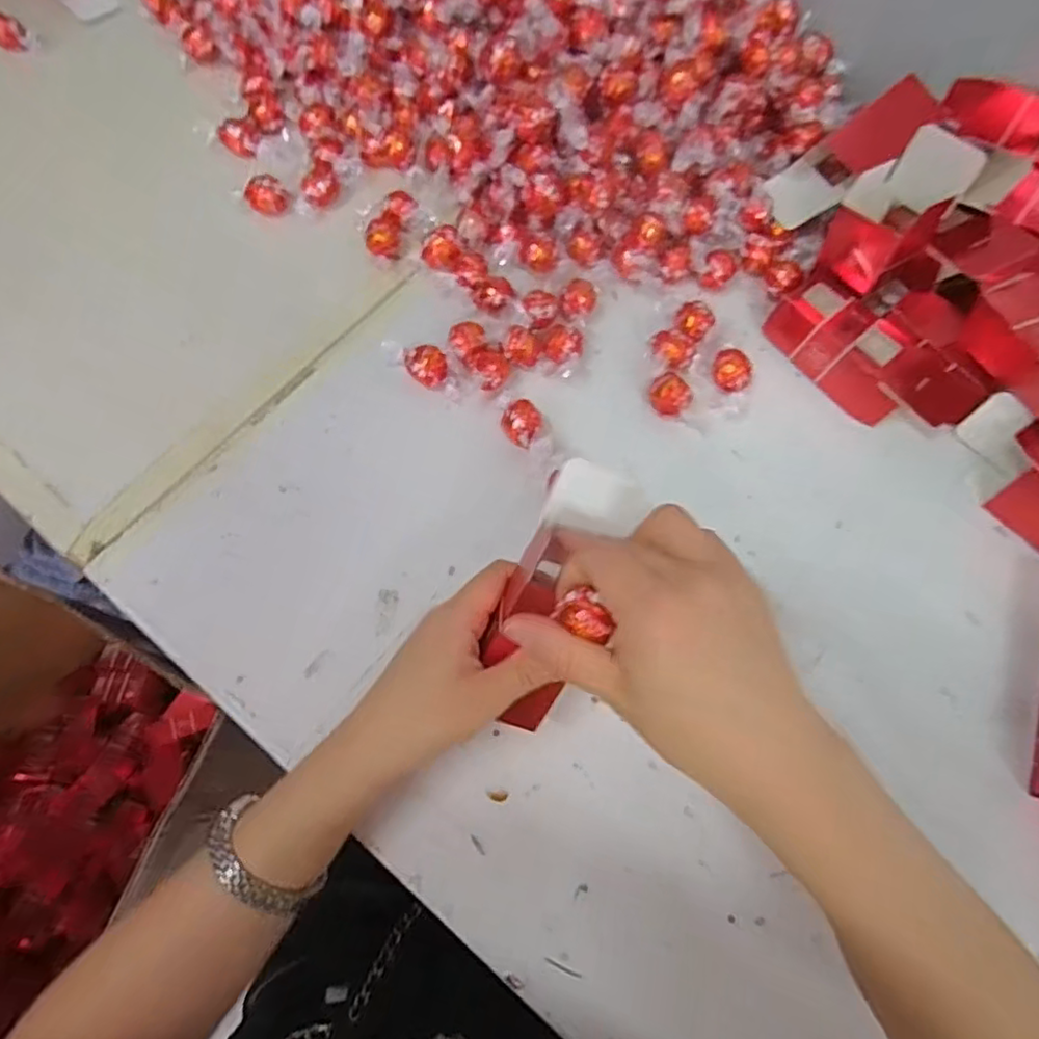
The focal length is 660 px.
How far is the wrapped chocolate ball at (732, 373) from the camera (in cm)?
48.0
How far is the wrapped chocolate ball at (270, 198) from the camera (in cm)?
53.2
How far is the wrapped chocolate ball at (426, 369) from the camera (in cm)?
47.6
